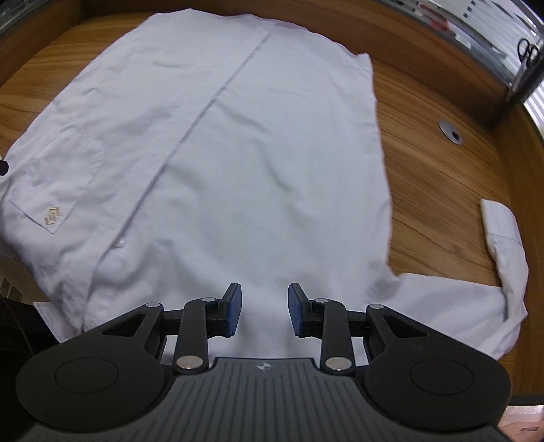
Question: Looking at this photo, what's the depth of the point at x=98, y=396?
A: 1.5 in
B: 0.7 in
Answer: A

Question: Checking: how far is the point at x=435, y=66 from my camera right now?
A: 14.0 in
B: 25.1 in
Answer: A

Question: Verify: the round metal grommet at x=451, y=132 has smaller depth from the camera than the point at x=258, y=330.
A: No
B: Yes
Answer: A

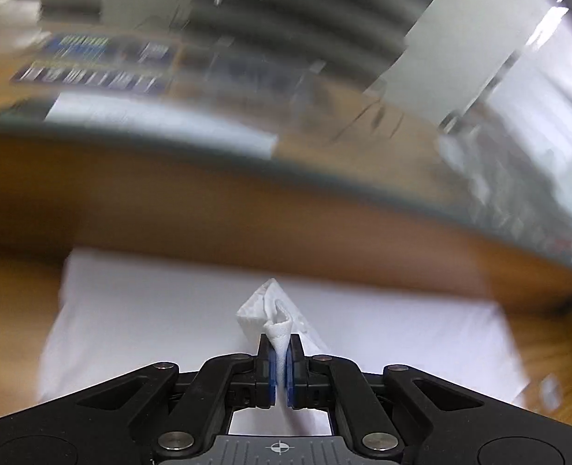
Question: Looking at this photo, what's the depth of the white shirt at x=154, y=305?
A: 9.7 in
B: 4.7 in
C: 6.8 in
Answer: A

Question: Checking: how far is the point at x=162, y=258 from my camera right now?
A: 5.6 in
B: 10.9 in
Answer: B

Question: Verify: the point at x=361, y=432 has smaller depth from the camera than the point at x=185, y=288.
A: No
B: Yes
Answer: B

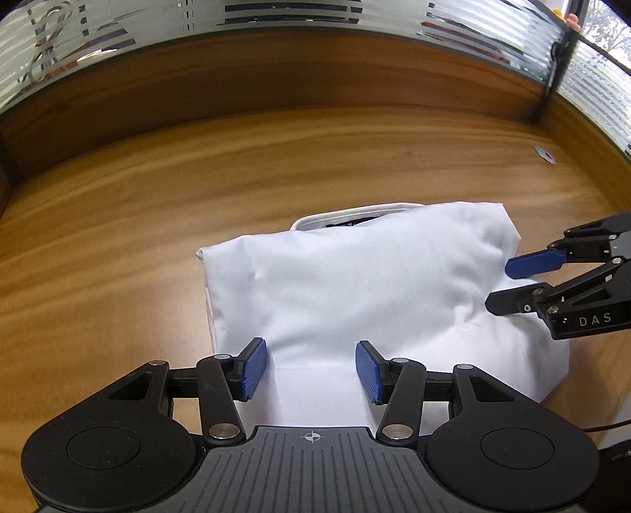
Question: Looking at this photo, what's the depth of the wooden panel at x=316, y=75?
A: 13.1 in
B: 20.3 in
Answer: A

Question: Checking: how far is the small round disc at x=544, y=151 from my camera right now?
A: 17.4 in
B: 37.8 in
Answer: A

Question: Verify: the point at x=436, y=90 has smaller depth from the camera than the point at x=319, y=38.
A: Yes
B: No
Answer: B

